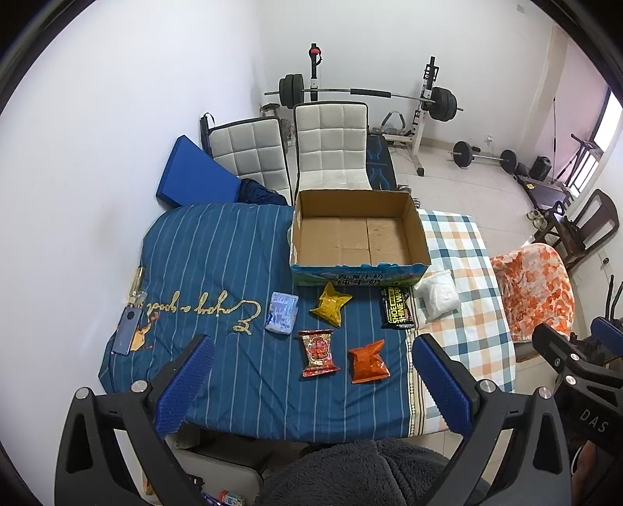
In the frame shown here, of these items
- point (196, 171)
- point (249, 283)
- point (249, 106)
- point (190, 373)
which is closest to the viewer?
point (190, 373)

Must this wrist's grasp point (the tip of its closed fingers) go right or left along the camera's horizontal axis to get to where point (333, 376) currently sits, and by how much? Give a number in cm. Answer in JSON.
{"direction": "right", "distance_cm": 4.8}

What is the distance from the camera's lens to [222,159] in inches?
43.71

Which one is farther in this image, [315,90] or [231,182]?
[315,90]

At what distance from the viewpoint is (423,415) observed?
44.4 cm

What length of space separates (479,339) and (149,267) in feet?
3.40

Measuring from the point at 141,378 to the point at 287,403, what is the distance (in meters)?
0.41

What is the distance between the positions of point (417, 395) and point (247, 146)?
1252 millimetres

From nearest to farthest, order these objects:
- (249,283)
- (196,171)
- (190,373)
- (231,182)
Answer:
(190,373) < (249,283) < (196,171) < (231,182)

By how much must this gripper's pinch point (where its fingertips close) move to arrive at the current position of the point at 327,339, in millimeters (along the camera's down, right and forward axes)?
(146, 34, 419)

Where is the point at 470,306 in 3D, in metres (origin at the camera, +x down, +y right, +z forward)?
(0.126, 0.458, 0.575)

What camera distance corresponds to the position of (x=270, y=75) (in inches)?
67.02

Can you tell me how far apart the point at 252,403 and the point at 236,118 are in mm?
1638

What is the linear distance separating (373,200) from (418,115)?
1810 millimetres

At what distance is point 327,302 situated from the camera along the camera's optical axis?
587 mm

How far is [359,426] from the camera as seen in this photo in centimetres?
44.4

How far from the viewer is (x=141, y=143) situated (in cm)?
59.5

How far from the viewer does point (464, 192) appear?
6.150 ft

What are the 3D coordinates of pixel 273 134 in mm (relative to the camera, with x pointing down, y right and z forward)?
(-640, -196, 1051)

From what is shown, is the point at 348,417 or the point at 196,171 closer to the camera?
the point at 348,417

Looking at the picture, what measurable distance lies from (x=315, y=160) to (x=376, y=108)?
1240mm

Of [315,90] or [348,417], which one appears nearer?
[348,417]

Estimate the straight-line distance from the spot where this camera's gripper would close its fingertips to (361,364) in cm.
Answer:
43.2

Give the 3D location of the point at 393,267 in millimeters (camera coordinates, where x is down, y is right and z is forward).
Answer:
(11, 187, 538)

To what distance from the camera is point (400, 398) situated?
0.48 metres

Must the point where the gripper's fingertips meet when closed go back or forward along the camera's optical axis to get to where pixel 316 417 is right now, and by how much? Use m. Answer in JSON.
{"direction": "forward", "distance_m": 0.336}

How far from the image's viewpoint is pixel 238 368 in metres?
0.53
